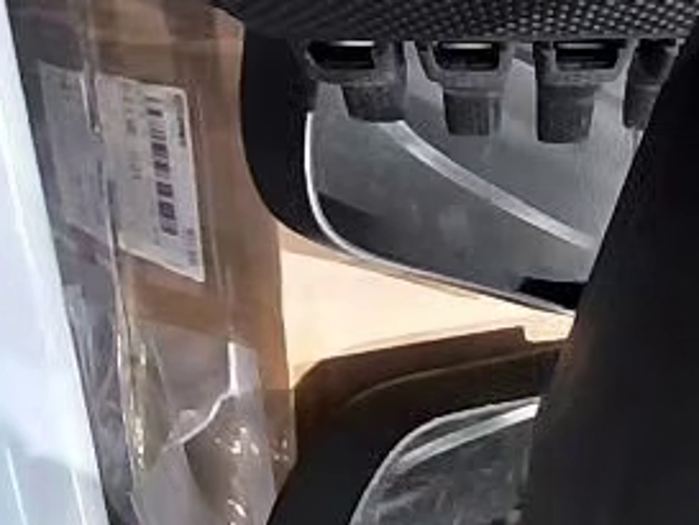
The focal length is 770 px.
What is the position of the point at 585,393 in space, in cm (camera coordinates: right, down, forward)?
(2.5, 1.4, 8.1)

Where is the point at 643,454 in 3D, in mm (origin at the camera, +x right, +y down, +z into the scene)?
(29, 20, 76)

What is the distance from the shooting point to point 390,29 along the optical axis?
0.318 ft

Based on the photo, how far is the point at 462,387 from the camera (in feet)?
0.957

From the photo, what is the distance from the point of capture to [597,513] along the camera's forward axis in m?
0.082

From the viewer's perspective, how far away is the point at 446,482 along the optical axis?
30.3cm

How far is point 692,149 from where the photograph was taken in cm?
6.4

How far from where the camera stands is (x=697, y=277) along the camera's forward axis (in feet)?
0.215

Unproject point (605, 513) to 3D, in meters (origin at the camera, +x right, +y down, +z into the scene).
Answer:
(0.027, 0.027, 0.081)

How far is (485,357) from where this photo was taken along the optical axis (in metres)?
0.315

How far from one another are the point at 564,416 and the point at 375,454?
0.659ft

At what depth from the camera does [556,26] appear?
91 mm

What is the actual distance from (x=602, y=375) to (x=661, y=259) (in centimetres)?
1.5

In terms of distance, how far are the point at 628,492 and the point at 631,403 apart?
1.0 centimetres

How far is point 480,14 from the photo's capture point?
0.089 m
